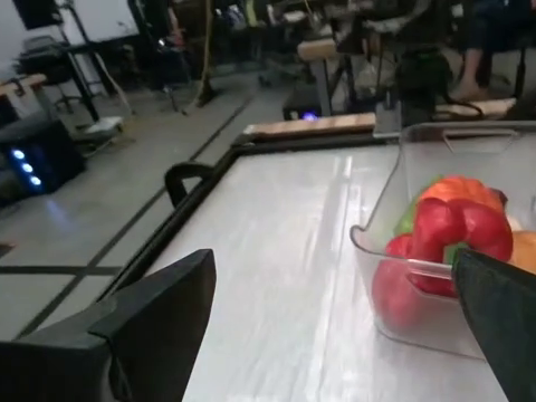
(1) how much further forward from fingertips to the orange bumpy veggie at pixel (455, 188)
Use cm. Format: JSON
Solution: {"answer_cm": 21.8}
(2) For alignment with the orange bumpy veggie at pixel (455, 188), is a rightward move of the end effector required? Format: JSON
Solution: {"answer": true}
